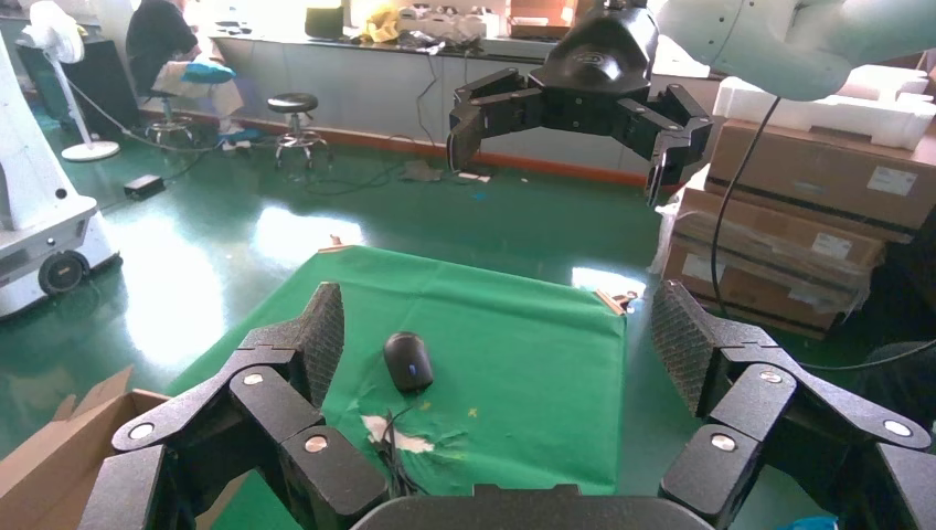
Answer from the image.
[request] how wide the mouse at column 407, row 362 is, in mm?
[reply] My estimate is 59 millimeters.
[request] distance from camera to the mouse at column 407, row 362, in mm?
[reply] The mouse at column 407, row 362 sits about 650 millimeters away.
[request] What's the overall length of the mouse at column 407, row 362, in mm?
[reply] Approximately 84 millimeters.
